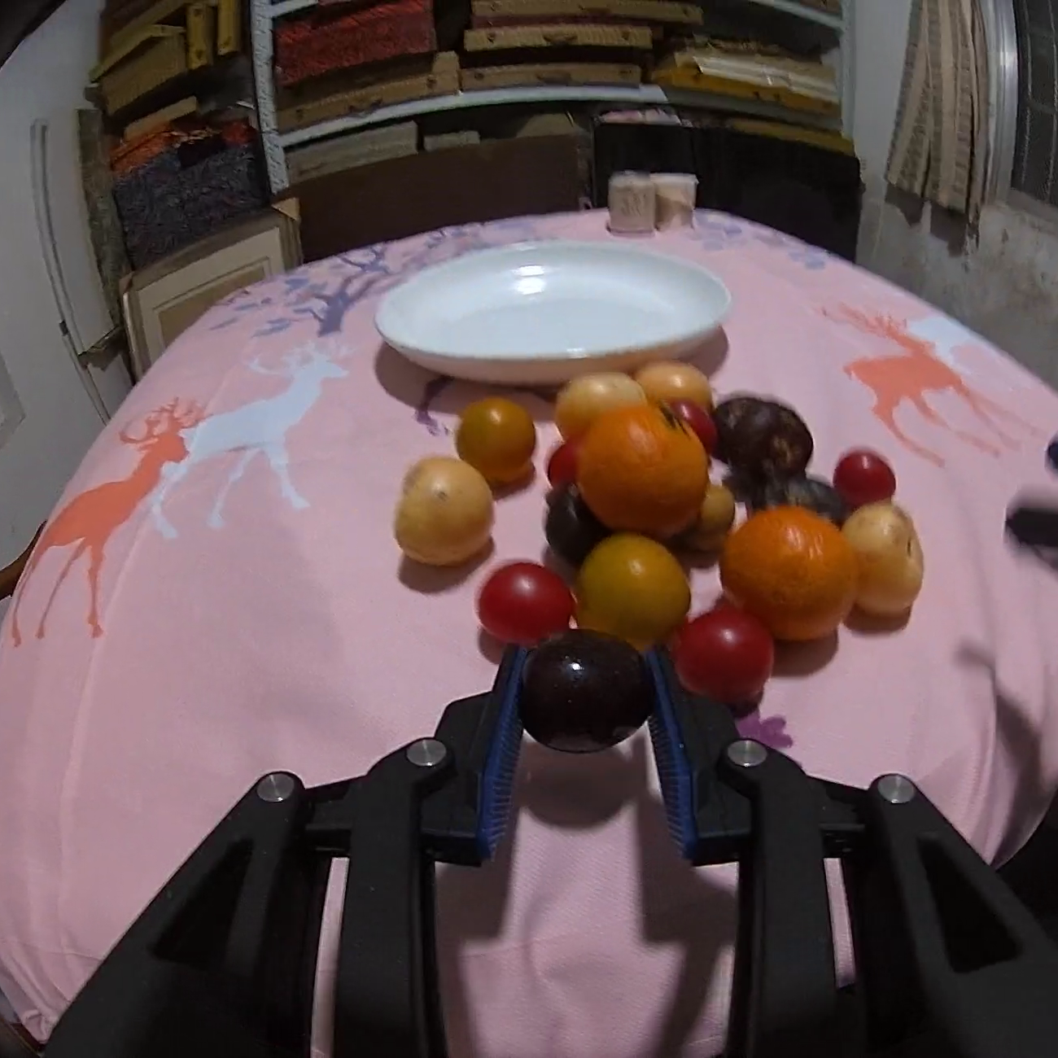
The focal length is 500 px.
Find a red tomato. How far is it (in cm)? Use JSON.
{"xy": [525, 602], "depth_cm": 15.2}
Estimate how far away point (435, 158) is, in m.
1.073
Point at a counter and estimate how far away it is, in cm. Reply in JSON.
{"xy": [184, 651], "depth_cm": 15.3}
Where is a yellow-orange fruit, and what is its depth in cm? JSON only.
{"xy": [633, 587], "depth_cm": 14.4}
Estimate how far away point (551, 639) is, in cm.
10.2
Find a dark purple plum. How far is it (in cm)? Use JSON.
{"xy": [583, 691], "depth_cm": 9.0}
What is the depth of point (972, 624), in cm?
15.8
